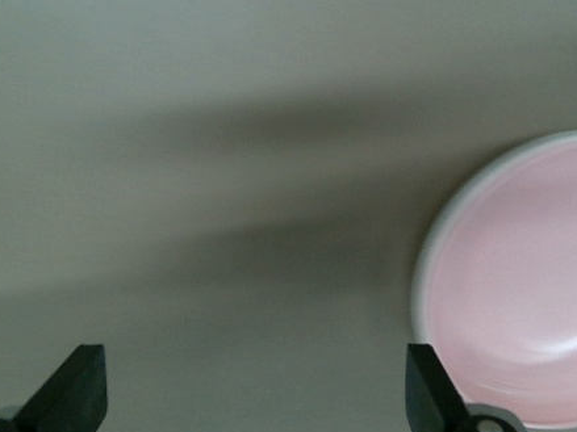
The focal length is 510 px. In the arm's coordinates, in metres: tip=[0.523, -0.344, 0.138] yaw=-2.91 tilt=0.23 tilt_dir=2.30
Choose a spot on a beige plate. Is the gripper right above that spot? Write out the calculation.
Beige plate: at (427, 252)
Where the gripper would land: (243, 199)
Offset right in the picture ≈ 0.109 m
Offset up in the picture ≈ -0.035 m
Picture right, in the arm's axes = (cos(yaw), sin(yaw)) = (cos(-2.91), sin(-2.91)) = (-0.973, -0.230)
Picture up, in the arm's axes = (-sin(yaw), cos(yaw)) = (0.230, -0.973)
Move = offset right * picture right + offset up * picture up = 0.109 * (-0.973, -0.230) + (-0.035) * (0.230, -0.973) = (-0.114, 0.009) m
Goal = tip + move = (0.523, -0.344) + (-0.114, 0.009) = (0.409, -0.335) m
Distance to move = sqrt((-0.114)^2 + 0.009^2) = 0.114 m
Lined up (within 0.02 m)? 0.114 >= 0.02, so no
